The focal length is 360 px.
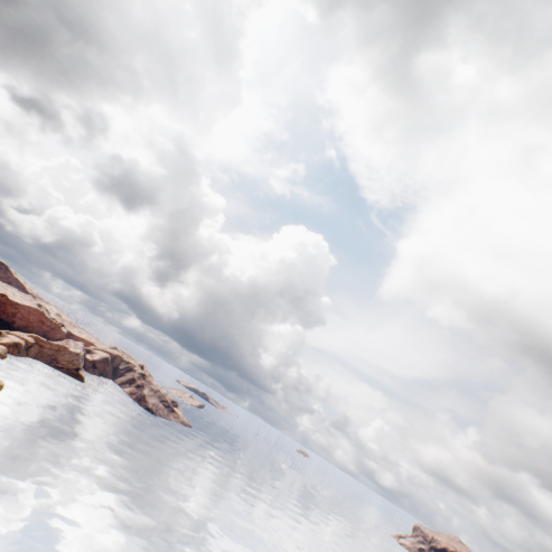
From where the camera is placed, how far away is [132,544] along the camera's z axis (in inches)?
1865

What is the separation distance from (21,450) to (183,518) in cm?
2964

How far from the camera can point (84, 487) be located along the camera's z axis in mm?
53733

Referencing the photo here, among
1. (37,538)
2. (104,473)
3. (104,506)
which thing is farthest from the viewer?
(104,473)

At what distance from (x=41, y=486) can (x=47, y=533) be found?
9684 mm

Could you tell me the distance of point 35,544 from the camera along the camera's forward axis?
37068 mm

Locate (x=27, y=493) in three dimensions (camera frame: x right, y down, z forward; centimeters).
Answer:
(-3168, 2751, 4423)

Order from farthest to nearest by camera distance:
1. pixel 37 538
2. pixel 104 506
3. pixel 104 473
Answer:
1. pixel 104 473
2. pixel 104 506
3. pixel 37 538

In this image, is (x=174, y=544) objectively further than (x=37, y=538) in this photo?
Yes

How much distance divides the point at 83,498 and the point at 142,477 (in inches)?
833

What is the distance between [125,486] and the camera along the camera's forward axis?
204ft

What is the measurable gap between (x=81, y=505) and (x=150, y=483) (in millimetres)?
23171

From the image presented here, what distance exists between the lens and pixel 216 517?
73.2m

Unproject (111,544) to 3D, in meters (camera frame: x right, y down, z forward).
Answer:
(-21.01, 33.93, 44.73)

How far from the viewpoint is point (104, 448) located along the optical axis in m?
72.7

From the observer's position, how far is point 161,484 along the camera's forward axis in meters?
72.8

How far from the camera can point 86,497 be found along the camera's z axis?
169ft

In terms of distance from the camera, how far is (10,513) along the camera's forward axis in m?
39.2

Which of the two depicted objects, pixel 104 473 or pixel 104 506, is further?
pixel 104 473

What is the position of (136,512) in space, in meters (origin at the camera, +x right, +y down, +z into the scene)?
(-22.31, 37.19, 55.89)

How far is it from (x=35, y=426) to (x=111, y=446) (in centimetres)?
1785

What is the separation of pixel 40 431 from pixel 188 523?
102 feet
